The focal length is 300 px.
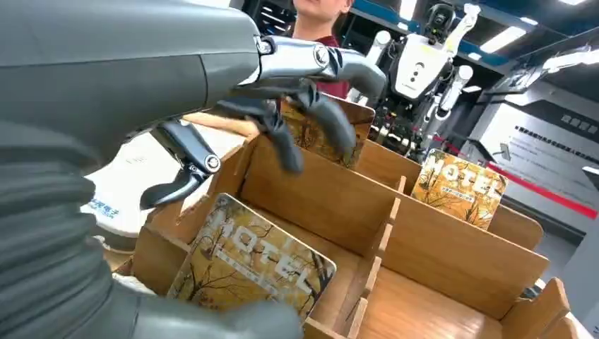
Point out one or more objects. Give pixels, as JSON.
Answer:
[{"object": "yellow HOTEL card", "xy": [255, 265]}]

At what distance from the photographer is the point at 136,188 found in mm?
246
